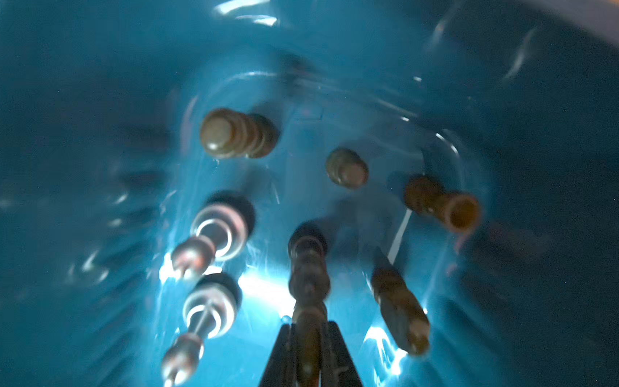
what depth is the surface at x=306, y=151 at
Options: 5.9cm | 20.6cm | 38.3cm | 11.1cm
11.1cm
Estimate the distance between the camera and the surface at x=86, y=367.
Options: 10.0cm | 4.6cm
10.0cm
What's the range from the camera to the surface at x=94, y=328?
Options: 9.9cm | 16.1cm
9.9cm
